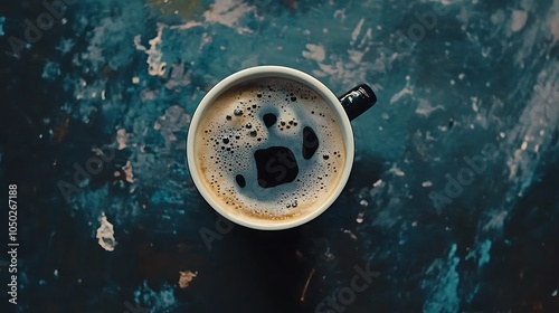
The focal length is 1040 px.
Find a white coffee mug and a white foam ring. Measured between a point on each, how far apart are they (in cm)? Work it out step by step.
White coffee mug: at (339, 108), depth ≈ 53.7 cm
White foam ring: at (266, 138), depth ≈ 55.2 cm
Offset in the image plane ≈ 4.0 cm
Depth offset = 55.2 − 53.7 = 1.5 cm
Total distance = √(offset in the image plane² + depth offset²) = √(4.0² + 1.5²) = 4.3 cm
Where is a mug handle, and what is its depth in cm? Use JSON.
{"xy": [358, 101], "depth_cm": 55.2}
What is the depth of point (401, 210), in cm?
58.8
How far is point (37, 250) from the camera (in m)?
0.592
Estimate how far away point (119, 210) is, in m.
0.588
